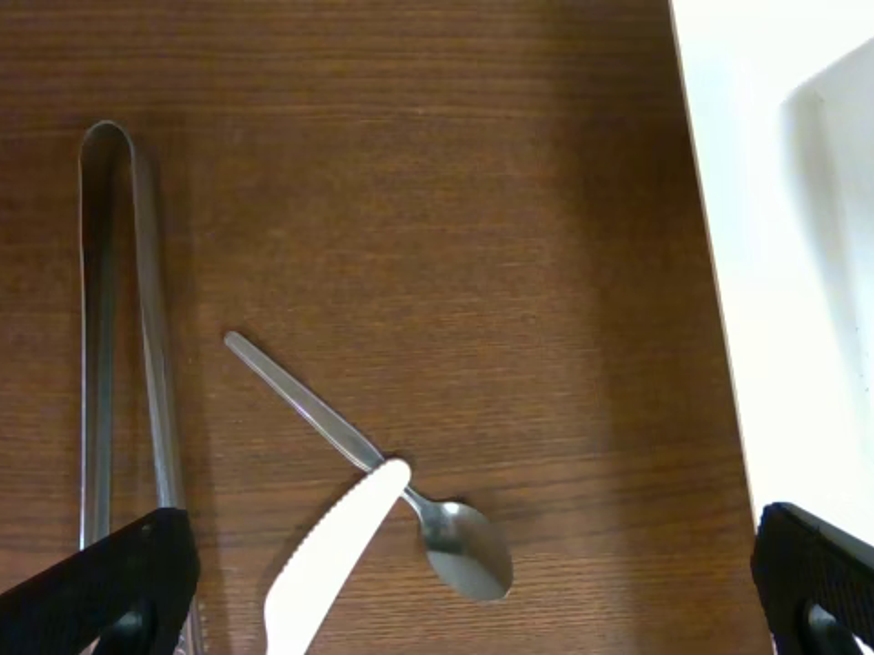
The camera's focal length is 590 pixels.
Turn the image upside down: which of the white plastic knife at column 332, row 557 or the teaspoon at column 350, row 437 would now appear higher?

The white plastic knife

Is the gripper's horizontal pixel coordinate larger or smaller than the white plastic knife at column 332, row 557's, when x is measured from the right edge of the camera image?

Smaller

